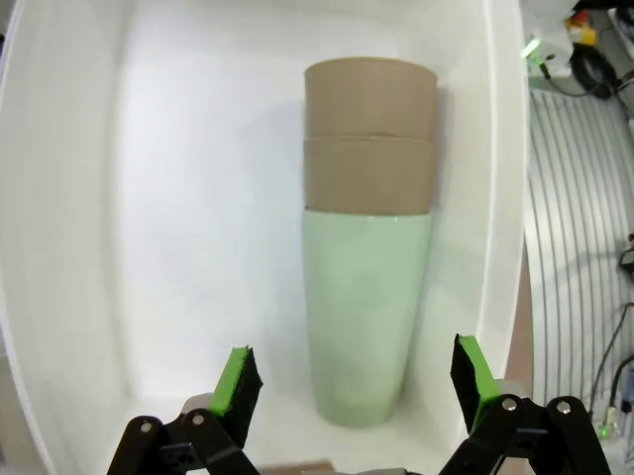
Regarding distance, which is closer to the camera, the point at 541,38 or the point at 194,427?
the point at 194,427

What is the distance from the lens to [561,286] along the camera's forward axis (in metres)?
0.498

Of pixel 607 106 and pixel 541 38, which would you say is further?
pixel 607 106

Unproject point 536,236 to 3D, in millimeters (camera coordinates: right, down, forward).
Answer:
(355, -13, 511)

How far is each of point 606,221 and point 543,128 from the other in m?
0.218

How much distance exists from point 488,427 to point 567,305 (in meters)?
0.559

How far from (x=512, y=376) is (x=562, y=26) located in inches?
25.07

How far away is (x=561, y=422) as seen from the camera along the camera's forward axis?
2.82 inches

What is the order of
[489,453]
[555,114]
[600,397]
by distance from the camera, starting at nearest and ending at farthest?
[489,453], [600,397], [555,114]

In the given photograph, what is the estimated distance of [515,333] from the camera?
339 millimetres

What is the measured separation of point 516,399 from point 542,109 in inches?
26.67

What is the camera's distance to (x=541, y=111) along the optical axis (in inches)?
22.11

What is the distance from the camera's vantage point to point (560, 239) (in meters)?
0.512

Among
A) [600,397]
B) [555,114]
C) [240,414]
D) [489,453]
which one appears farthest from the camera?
[555,114]

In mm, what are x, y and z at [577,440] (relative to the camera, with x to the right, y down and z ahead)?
(65, 50, 63)

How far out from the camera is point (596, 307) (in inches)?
19.45

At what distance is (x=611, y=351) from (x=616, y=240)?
21.1 cm

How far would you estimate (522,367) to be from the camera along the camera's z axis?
33.3 cm

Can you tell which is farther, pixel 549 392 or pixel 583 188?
pixel 583 188

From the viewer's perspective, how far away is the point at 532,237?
20.07 inches

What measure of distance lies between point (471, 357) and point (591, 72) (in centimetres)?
86.9

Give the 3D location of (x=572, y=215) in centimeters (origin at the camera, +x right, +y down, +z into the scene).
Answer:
(44.8, -5.0, 52.2)

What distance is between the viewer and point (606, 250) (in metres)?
0.514
